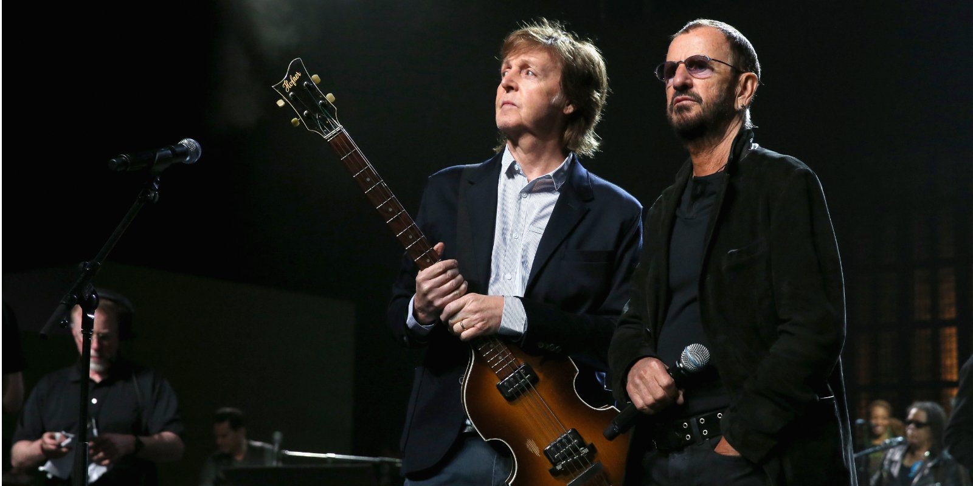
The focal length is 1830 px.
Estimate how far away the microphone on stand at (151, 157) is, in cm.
528.5
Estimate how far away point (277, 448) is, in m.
15.418
